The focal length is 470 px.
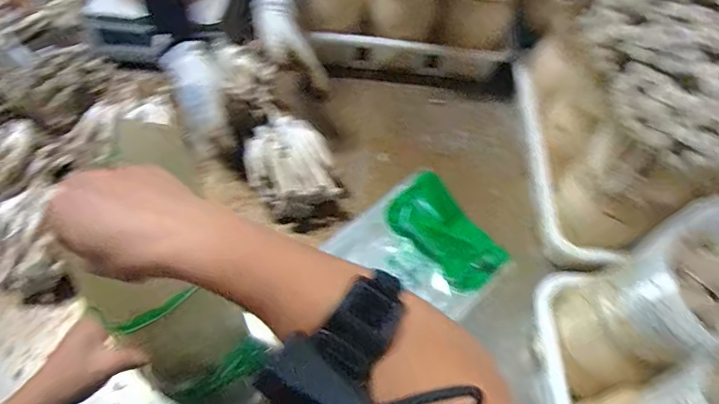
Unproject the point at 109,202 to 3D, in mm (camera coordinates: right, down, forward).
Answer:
(-151, 0, 281)

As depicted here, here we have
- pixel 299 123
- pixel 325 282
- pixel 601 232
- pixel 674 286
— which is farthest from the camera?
pixel 299 123

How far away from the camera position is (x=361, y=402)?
0.255 metres

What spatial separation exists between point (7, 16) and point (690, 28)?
135.7 cm

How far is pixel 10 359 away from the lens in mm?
632

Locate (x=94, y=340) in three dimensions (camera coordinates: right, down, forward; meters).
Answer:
(-0.254, 0.133, 0.447)

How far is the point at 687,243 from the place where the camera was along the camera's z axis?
0.439 meters

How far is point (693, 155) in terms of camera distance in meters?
0.498

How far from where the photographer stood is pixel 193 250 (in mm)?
267

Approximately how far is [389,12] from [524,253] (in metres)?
0.508

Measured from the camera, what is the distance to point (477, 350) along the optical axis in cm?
28.7

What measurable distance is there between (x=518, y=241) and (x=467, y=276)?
3.85 inches

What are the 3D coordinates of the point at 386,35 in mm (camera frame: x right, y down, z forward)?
(54, -327, 917)

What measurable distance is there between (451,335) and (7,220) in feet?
2.208

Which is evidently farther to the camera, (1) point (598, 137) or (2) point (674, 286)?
(1) point (598, 137)

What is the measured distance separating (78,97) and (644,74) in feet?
2.852

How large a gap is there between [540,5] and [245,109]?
545 mm

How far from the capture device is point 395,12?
2.900ft

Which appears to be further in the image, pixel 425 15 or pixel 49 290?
pixel 425 15

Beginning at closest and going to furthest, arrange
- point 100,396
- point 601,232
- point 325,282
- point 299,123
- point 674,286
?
point 325,282 < point 674,286 < point 100,396 < point 601,232 < point 299,123

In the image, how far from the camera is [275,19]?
0.748 metres

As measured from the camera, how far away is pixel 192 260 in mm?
265

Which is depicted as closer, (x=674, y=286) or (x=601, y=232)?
(x=674, y=286)
